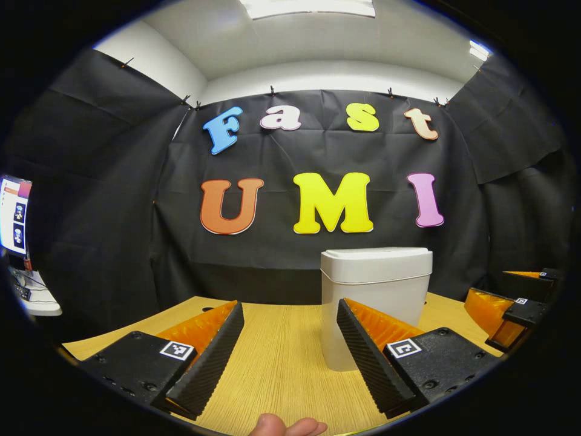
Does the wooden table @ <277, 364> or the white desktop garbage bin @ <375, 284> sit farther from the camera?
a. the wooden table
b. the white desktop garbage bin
a
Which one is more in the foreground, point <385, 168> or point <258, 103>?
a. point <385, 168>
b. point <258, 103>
a
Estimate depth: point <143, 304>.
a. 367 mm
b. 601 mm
b
